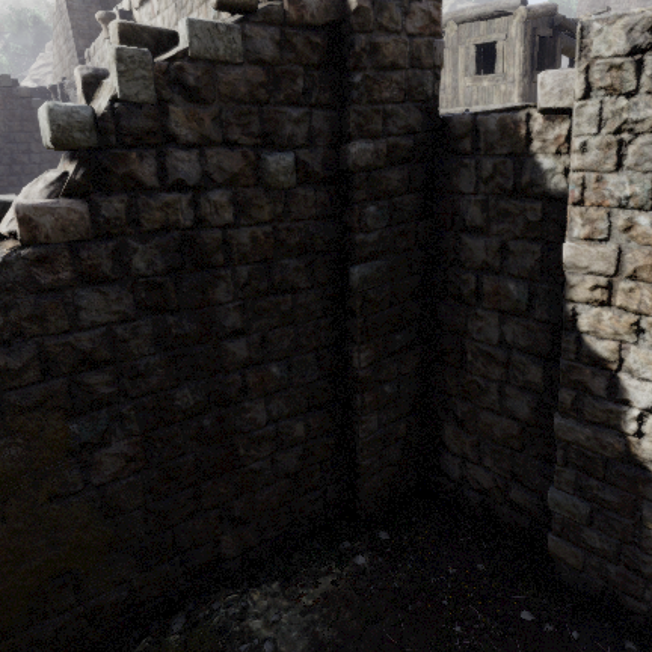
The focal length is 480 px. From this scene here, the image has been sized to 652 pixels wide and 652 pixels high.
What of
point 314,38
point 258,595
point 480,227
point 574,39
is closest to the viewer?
point 314,38

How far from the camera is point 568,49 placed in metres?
14.9

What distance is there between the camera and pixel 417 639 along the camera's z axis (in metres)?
5.66

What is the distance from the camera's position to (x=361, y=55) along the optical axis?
4.98m

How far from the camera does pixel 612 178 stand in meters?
4.26

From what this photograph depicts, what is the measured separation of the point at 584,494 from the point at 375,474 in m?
2.73

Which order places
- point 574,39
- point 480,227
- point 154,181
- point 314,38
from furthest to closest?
1. point 574,39
2. point 480,227
3. point 314,38
4. point 154,181

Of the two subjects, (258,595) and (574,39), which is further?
(574,39)

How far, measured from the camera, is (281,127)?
509cm

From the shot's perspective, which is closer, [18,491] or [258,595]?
[18,491]

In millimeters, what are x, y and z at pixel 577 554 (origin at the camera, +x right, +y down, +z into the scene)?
(2992, 2683, 5794)

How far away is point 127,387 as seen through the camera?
5.11 m

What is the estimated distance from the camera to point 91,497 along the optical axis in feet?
17.1

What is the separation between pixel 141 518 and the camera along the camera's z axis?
5.52 m

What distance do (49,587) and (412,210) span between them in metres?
5.66

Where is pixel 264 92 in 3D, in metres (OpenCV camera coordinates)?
(-0.63, -2.44, 4.89)

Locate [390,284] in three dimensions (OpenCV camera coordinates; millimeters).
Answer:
(841, -556, 6165)

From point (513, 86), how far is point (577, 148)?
11.3 m

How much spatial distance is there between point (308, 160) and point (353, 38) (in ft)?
4.49

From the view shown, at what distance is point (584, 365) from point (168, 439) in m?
4.56

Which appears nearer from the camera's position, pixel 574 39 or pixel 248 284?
pixel 248 284

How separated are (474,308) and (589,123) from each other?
2.61 m

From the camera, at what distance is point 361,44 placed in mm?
4945
